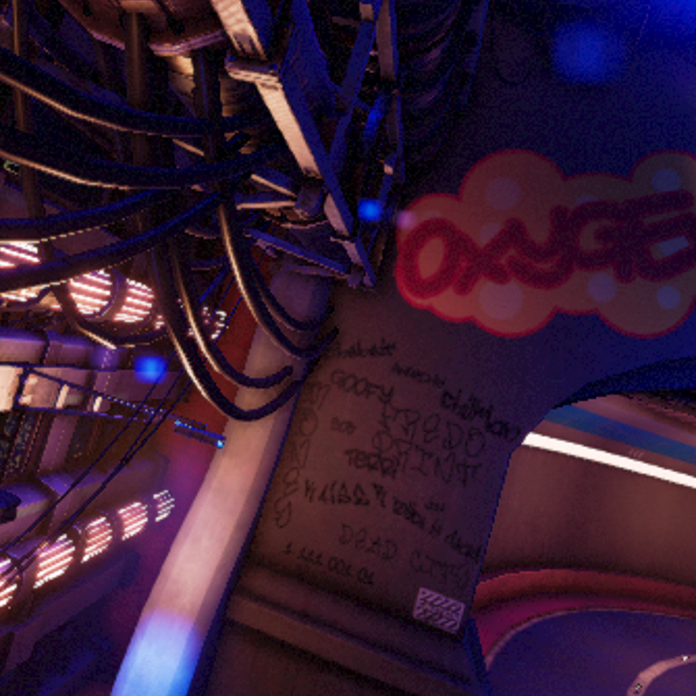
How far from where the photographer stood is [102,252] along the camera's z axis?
3.70m

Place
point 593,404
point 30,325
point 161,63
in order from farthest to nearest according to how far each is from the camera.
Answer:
1. point 593,404
2. point 30,325
3. point 161,63

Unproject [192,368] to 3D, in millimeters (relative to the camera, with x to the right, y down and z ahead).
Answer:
(-1601, 190, 6641)

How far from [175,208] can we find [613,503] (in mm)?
44698

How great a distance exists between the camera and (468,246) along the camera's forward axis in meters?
14.5

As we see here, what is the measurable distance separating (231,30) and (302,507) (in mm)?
12268

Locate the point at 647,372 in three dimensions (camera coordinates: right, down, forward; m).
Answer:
(6.87, 0.47, 16.56)

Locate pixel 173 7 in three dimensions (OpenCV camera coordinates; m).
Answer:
(-1.04, -2.02, 3.66)

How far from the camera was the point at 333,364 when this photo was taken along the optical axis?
14.7m

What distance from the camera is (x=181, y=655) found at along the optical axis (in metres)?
11.0

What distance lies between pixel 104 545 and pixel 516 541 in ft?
93.1

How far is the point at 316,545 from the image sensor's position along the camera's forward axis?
14.5m

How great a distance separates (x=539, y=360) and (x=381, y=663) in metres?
6.70

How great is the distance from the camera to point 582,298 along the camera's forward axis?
1425 centimetres

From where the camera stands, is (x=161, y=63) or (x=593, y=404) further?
(x=593, y=404)

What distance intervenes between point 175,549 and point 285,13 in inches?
397

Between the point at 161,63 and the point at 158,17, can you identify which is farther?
the point at 161,63

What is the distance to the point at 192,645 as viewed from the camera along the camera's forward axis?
11.1 m

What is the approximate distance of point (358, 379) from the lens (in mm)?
14610

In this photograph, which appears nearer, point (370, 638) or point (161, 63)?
point (161, 63)

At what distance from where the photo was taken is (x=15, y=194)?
26.4 feet

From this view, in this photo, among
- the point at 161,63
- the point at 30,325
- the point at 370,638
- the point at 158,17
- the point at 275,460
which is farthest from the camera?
the point at 370,638

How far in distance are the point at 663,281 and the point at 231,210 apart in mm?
11248
